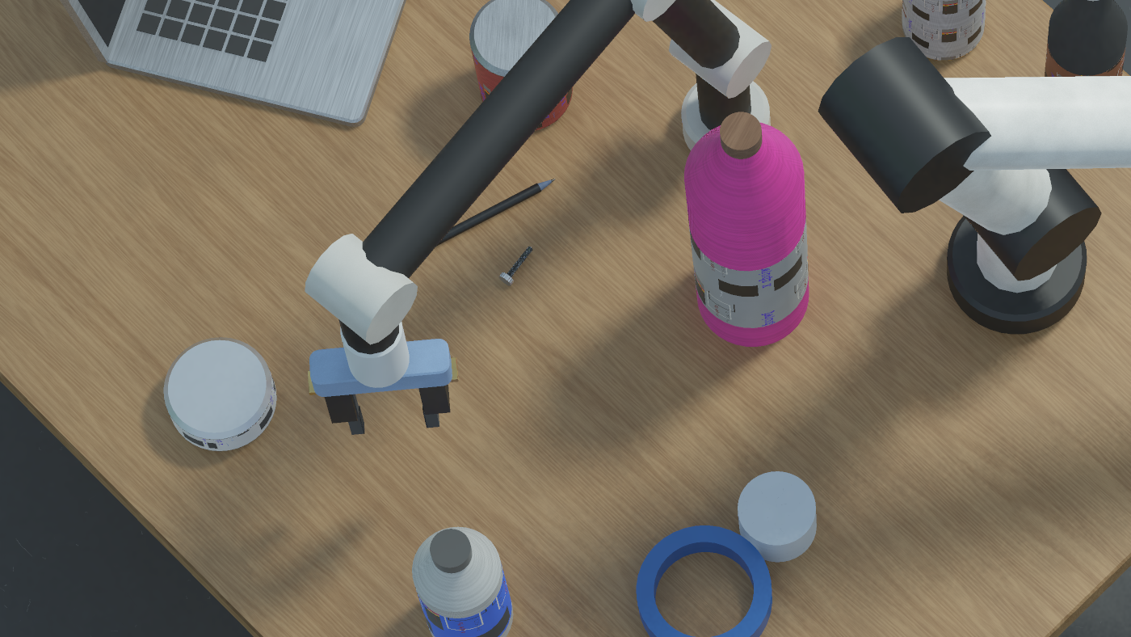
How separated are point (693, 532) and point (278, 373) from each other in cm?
35.8

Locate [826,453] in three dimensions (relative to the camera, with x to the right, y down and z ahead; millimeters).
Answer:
(202, 104, 3219)

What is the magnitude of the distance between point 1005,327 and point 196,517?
64.4 cm

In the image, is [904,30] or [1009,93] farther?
[904,30]

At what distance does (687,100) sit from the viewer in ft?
10.828

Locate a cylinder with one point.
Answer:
(777, 516)

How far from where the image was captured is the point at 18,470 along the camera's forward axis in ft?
12.834

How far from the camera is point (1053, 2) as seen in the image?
13.177 feet

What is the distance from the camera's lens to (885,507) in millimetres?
3200

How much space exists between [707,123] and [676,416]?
235mm

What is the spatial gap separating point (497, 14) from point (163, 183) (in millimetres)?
311

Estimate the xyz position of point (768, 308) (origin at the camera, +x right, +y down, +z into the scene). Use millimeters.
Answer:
(155, -8, 3187)

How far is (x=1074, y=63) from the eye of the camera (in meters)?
3.182

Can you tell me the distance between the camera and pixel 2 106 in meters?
3.380

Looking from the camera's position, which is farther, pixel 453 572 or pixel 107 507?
pixel 107 507

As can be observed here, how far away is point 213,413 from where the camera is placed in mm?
3229

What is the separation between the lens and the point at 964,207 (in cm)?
298.8

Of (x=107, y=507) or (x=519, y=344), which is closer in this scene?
(x=519, y=344)
